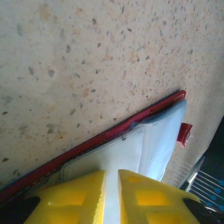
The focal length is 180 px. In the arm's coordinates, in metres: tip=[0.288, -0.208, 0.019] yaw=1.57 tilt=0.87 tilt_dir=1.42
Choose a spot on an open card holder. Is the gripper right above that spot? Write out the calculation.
Open card holder: pixel (94, 144)
Spot straight below the gripper: (105, 174)
Error right in the image ≈ -0.001 m
Error up in the image ≈ 0.019 m
Image right, in the arm's axes = (cos(yaw), sin(yaw)) = (cos(1.57), sin(1.57)) = (0.001, 1.000)
Image up, in the arm's axes = (-sin(yaw), cos(yaw)) = (-1.000, 0.001)
Move = error right × image right + error up × image up = -0.001 × (0.001, 1.000) + 0.019 × (-1.000, 0.001) = (-0.019, -0.001) m
New position = tip + move = (0.288, -0.208) + (-0.019, -0.001) = (0.269, -0.209) m
Length of the move = √((-0.019)² + (-0.001)²) = 0.019 m
Lined up (within 0.02 m)? 0.019 < 0.02, so yes
